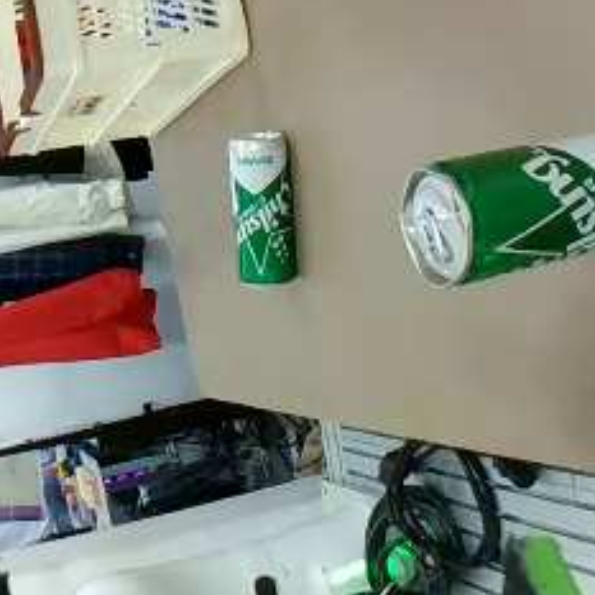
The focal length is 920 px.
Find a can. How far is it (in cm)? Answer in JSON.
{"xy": [522, 208], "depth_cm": 35.1}
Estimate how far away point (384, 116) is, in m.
0.651
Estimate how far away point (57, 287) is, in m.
2.296
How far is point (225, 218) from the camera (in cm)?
100.1
